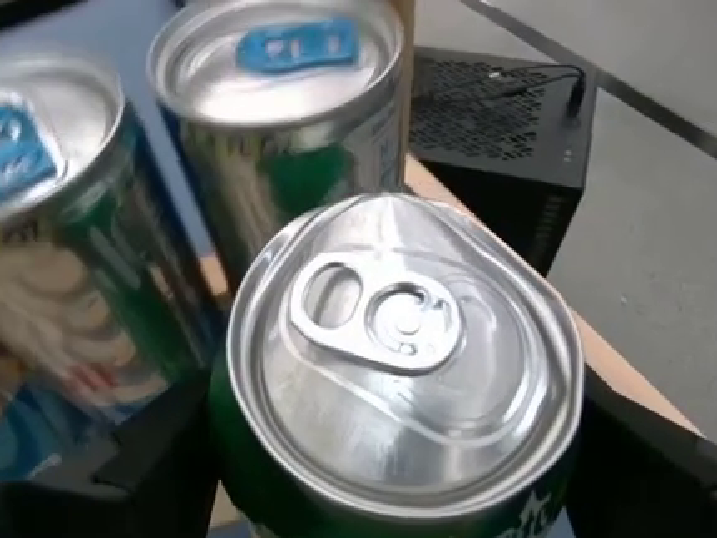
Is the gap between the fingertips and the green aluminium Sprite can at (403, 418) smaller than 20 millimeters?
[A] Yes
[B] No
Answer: B
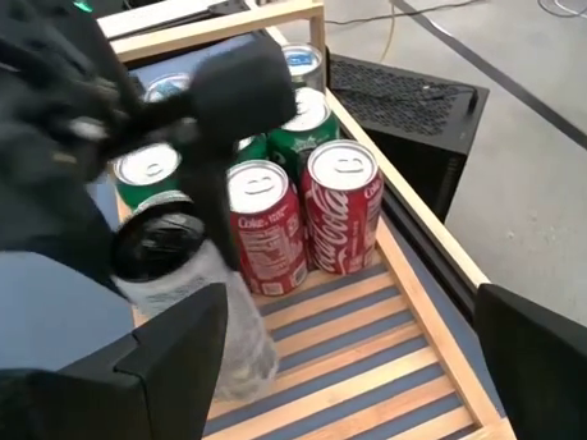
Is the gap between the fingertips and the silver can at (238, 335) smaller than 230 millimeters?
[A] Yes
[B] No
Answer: A
